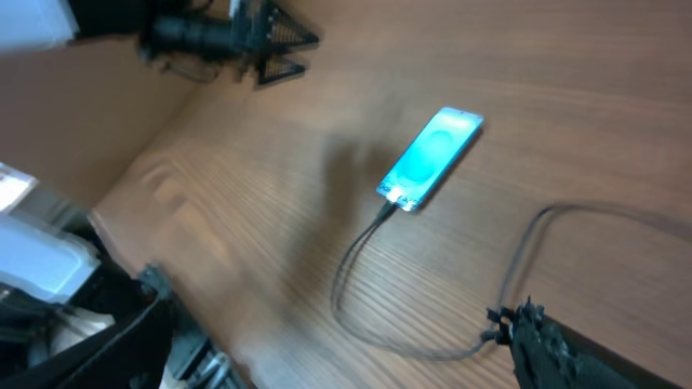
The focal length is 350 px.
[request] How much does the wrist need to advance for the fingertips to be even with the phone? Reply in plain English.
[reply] Around 37.1 cm to go.
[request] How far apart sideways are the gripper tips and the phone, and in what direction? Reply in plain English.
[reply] 12.9 cm right, more or less.
